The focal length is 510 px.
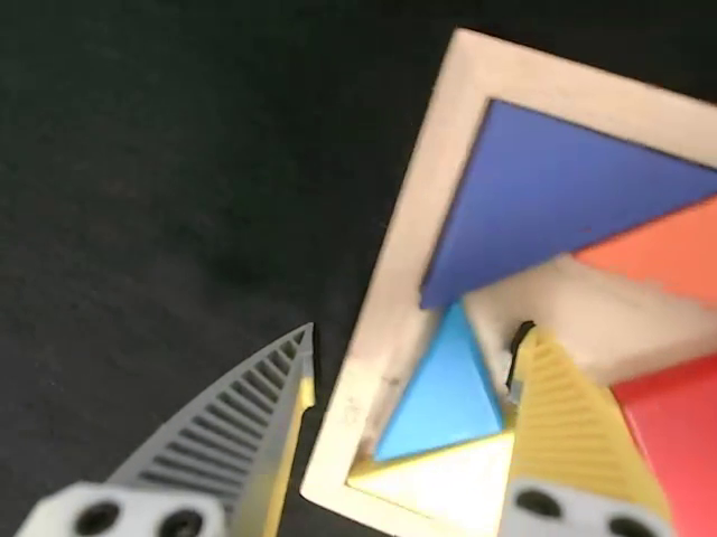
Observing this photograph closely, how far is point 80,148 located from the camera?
0.416ft

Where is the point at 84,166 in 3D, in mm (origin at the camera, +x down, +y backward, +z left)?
(-24, -128, 65)

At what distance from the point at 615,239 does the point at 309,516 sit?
115 mm

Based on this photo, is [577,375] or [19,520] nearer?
[577,375]

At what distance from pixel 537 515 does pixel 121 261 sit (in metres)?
0.11

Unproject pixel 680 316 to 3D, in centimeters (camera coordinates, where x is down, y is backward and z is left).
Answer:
(1.3, -11.8, -7.7)

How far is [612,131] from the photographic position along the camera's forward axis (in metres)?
0.10

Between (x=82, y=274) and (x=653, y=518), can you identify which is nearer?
(x=653, y=518)

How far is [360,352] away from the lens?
0.13 m

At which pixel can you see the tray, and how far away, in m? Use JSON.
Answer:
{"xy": [393, 291], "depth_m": 0.124}

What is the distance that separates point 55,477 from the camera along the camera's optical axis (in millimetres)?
164

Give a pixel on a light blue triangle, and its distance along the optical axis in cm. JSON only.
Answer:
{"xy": [448, 386], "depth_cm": 12.8}

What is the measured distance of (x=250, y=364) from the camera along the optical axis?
0.11 m

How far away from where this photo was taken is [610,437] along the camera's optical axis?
0.296ft

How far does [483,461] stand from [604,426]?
0.04m

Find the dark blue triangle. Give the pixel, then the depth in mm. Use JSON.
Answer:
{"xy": [561, 185], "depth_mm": 109}

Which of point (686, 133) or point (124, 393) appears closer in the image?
point (686, 133)

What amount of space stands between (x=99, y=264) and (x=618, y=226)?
0.13 metres

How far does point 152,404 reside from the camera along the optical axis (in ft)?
0.48

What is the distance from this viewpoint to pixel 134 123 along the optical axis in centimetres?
12.3
